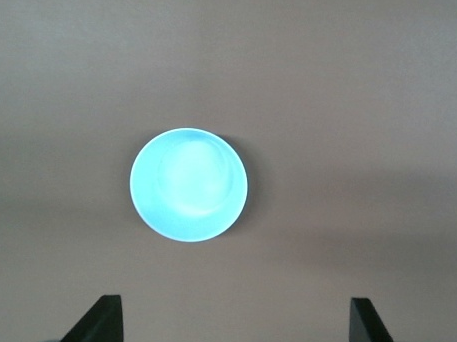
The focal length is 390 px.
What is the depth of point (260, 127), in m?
0.43
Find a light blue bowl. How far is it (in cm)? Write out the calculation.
Location: (188, 179)
Edge pixels: (130, 185), (247, 185)
Apparent size = 247 - 130 = 117 px
Physical size ≈ 12.0 cm
Distance = focal length × physical size / apparent size = 390 × 12.0 / 117 = 40.0 cm
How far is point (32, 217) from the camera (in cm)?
44.5
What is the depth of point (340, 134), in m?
0.43
